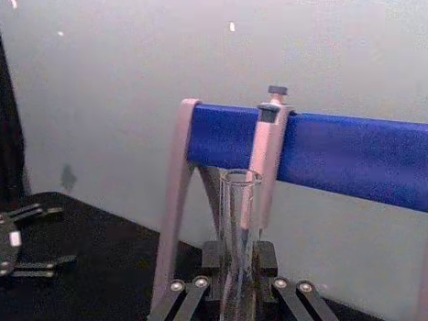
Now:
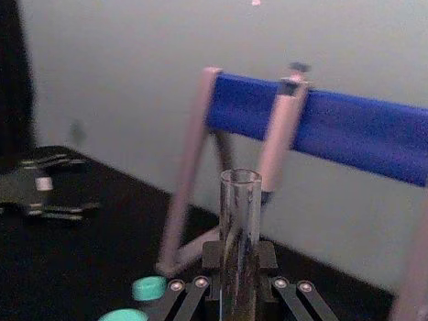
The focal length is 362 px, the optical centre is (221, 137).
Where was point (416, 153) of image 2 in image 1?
[414, 174]
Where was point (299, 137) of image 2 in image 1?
[284, 165]
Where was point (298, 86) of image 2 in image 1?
[278, 111]
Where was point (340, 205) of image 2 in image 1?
[342, 235]
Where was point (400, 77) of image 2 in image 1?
[390, 92]
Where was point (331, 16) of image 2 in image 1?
[310, 36]
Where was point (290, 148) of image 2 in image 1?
[276, 177]
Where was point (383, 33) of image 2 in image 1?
[366, 48]
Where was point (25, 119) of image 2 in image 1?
[14, 167]
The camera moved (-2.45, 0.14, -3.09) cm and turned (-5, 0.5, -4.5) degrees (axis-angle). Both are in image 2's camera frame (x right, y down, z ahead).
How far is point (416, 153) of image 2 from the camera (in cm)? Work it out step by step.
In image 1: (414, 174)
Lens distortion: small
With the camera's turn undone = (414, 174) rotated by (5, -0.5, 4.5) degrees = (406, 157)
Disparity in x = 406 − 416 = -10 px
Pixels from centre = 406 − 221 = 185 px
Depth = (focal length × move right − pixels from centre × move ahead) ÷ disparity = (362 × (-2.45) − 185 × (-3.09)) ÷ (-10) = (-886.9 − (-571.65)) ÷ (-10) = -315.25 ÷ (-10) = 31.5 cm
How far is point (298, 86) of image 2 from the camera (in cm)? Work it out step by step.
In image 1: (278, 111)
Lens distortion: small
With the camera's turn undone = (278, 111) rotated by (5, -0.5, 4.5) degrees = (278, 84)
Disparity in x = 278 − 298 = -20 px
Pixels from centre = 278 − 221 = 57 px
Depth = (focal length × move right − pixels from centre × move ahead) ÷ disparity = (362 × (-2.45) − 57 × (-3.09)) ÷ (-20) = (-886.9 − (-176.13)) ÷ (-20) = -710.77 ÷ (-20) = 35.5 cm
